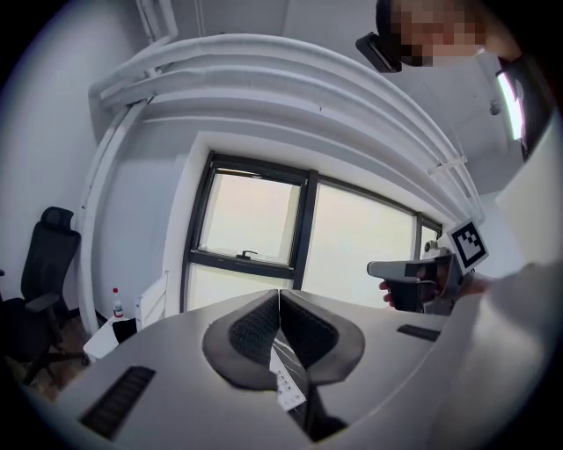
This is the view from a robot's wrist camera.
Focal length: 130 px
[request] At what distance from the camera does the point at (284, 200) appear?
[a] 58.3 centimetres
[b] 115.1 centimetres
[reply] b
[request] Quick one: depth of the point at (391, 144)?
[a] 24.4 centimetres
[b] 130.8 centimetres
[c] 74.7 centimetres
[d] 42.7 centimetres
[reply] c
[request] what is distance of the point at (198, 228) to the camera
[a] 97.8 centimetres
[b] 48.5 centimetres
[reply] a
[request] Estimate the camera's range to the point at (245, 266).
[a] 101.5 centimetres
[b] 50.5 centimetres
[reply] a
